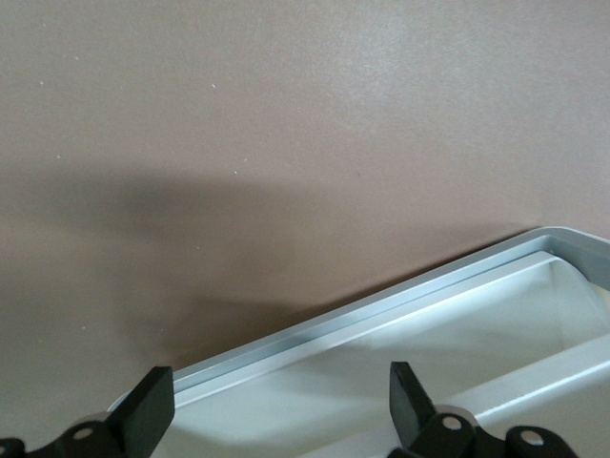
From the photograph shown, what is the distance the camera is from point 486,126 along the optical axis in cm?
20.5

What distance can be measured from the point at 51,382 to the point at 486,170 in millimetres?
303

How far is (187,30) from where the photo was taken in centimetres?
18.4

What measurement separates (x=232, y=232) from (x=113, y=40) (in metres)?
0.115

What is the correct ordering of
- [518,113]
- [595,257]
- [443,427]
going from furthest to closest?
[518,113]
[595,257]
[443,427]

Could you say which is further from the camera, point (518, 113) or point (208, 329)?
point (208, 329)

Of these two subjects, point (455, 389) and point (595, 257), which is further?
point (455, 389)

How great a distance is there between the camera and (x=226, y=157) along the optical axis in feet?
0.667

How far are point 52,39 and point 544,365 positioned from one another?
0.272 metres

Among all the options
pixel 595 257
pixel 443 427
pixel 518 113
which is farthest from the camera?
pixel 518 113

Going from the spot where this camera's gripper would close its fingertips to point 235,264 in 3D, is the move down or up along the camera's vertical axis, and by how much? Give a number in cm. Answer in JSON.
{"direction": "up", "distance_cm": 4.3}

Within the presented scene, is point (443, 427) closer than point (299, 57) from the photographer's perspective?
Yes

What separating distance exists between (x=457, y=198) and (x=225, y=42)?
15.4 centimetres

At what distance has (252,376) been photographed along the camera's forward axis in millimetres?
213

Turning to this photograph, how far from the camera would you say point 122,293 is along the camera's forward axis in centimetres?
22.4

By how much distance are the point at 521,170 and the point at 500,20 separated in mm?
81

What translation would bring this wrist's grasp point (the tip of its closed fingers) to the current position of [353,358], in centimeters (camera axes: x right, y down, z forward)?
(3.6, 0.9, 4.7)

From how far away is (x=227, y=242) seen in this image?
217mm

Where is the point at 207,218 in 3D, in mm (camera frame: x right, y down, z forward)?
(-58, -8, 213)

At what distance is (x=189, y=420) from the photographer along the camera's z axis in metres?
0.211

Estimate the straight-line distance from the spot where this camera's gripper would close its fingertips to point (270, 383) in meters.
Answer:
0.055

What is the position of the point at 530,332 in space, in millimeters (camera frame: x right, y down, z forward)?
(129, 58, 213)

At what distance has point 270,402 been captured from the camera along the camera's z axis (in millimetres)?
213

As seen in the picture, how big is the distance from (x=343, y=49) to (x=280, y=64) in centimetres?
3.4

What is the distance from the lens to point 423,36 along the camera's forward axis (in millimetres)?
190

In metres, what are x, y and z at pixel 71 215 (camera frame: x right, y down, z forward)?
(-0.135, -0.010, 0.209)

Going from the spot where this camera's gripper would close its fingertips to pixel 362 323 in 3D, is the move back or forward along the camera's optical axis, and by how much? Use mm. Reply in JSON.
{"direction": "forward", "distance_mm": 46}
